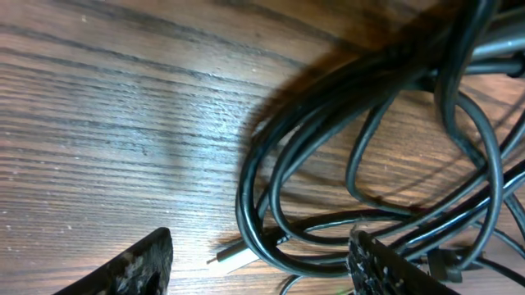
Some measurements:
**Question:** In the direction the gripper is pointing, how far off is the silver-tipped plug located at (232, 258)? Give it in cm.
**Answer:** Approximately 2.7 centimetres.

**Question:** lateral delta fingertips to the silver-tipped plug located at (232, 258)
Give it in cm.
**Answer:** 1.5 centimetres to the left.

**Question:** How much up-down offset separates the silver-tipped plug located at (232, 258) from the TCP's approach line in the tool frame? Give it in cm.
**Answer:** That's 3.9 centimetres down, gripper frame.

